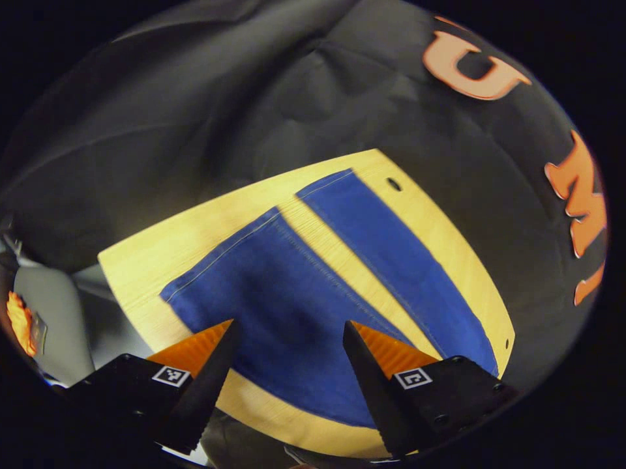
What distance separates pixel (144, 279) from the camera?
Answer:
Pixel (144, 279) sits about 17.7 centimeters away.
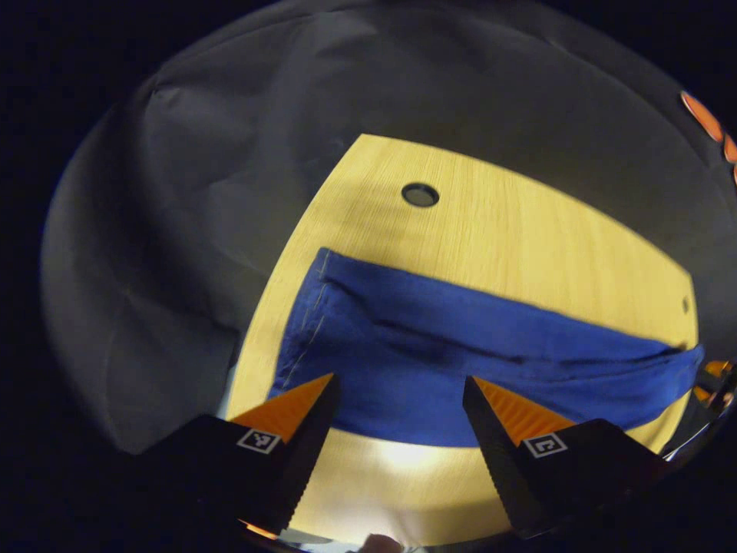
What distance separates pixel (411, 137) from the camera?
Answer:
Pixel (411, 137) sits about 41.4 centimeters away.
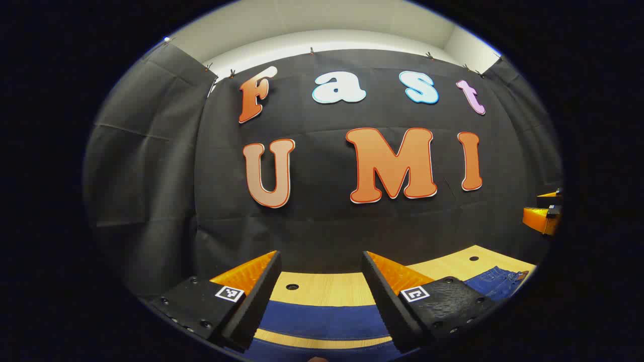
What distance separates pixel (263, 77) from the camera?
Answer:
Pixel (263, 77) sits about 72.0 centimeters away.
